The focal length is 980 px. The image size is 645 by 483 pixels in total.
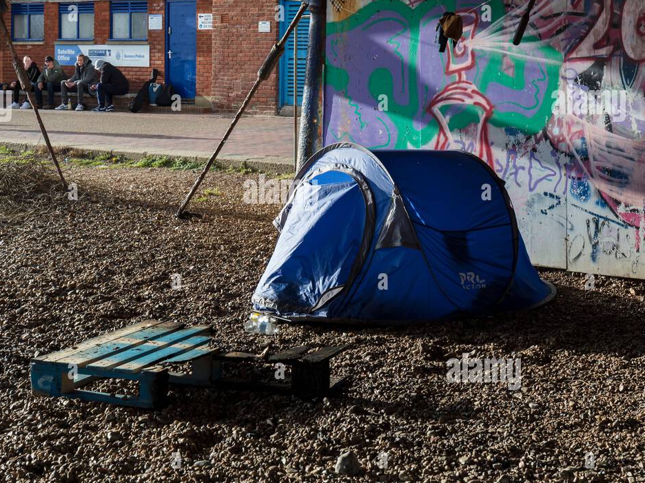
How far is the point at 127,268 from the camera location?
319 inches

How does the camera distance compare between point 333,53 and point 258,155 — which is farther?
point 258,155

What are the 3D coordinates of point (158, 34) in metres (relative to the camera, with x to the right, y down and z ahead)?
(-4.44, -5.60, 26.15)

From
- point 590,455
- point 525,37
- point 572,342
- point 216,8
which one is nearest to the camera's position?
point 590,455

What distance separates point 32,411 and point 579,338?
11.6 feet

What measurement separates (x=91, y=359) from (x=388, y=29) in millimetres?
5354

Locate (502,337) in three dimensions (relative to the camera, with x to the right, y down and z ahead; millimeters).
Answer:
(1155, 619, 6364)

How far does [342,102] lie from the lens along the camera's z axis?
9683 millimetres

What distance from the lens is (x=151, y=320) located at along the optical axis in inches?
244

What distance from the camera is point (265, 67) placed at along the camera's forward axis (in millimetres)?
10165

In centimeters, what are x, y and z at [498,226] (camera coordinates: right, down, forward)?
(127, -11, 710)

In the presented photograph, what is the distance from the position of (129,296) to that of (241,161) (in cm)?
687

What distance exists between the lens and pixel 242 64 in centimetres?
2407

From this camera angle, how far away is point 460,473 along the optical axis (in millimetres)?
4108

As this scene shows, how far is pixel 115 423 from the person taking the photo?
4657 millimetres

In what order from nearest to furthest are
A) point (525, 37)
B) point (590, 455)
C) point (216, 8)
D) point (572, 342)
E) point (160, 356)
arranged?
point (590, 455) < point (160, 356) < point (572, 342) < point (525, 37) < point (216, 8)

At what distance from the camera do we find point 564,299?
25.2 feet

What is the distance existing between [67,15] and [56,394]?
25030 mm

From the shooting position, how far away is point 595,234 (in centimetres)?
846

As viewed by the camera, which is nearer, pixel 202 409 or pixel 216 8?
pixel 202 409

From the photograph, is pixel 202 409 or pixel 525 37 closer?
pixel 202 409

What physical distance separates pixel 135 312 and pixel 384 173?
78.3 inches

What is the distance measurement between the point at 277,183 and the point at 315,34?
3138 millimetres
